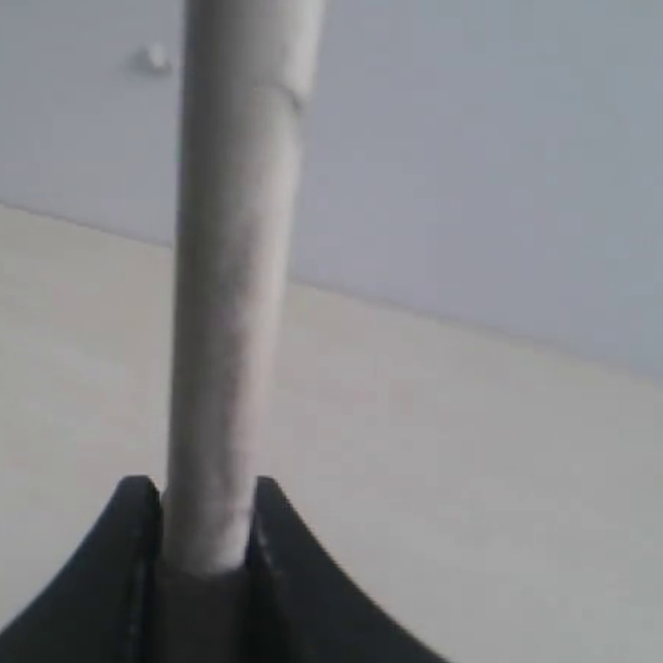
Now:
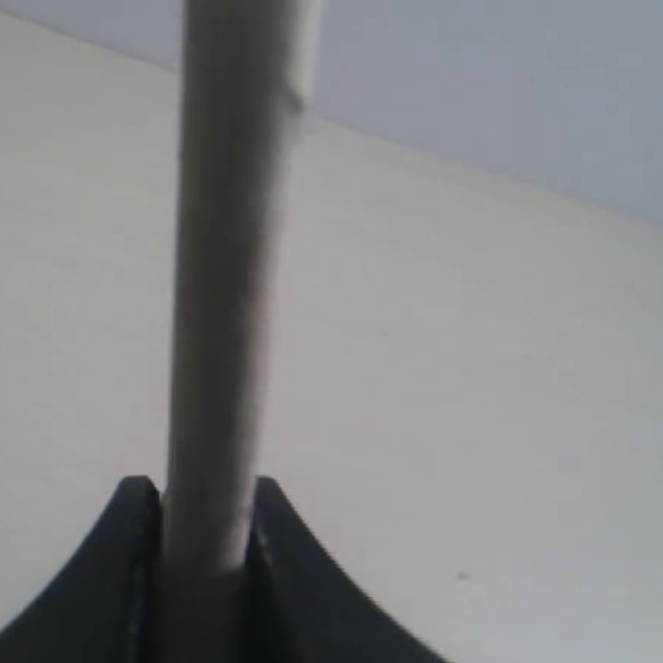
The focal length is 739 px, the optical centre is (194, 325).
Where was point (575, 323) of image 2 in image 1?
out of view
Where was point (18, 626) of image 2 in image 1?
on the gripper
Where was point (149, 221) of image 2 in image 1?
[536, 610]
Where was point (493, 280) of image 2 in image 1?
out of view
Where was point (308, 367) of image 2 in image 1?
out of view
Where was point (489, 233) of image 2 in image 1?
out of view
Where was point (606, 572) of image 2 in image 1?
out of view
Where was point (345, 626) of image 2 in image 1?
on the gripper
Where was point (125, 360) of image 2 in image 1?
out of view
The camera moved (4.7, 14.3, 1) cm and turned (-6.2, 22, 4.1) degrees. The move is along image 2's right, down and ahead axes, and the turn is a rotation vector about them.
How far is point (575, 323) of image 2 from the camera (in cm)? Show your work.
In image 1: out of view, so can't triangulate
Depth by eye: about 49.8 cm
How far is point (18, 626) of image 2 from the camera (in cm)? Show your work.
In image 1: it moves with the camera, so can't triangulate
Depth by eye: about 7.5 cm
